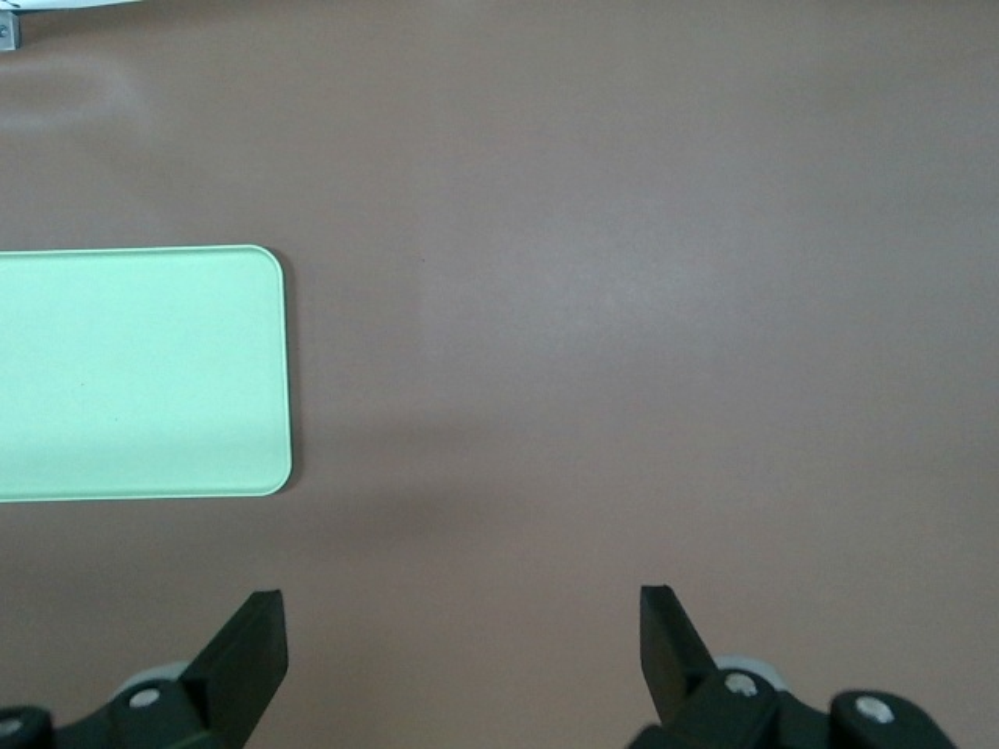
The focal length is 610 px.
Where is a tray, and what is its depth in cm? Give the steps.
Pixel: (144, 358)
Edges: (140, 249), (146, 496)
Apparent size = sqrt((146 - 140)^2 + (496 - 249)^2) = 247 px
True size: about 26.4 cm
Distance from the camera = focal length * true size / apparent size = 610 * 26.4 / 247 = 65.2 cm
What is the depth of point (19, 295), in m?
0.636
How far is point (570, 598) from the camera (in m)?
0.654
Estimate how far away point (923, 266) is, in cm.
62.9
